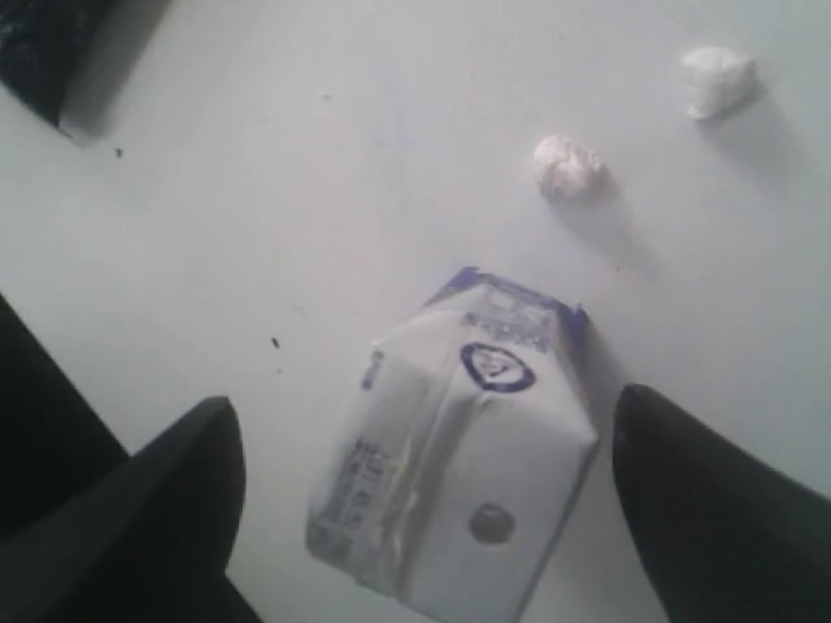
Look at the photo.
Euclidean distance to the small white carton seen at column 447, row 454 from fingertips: 2 cm
